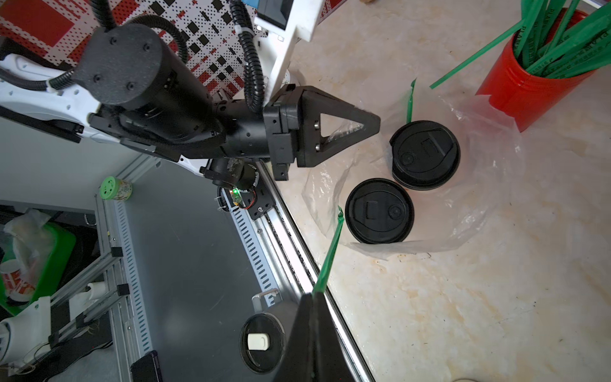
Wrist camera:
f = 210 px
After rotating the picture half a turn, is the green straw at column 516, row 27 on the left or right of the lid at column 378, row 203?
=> left
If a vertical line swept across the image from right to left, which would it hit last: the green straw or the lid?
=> the lid
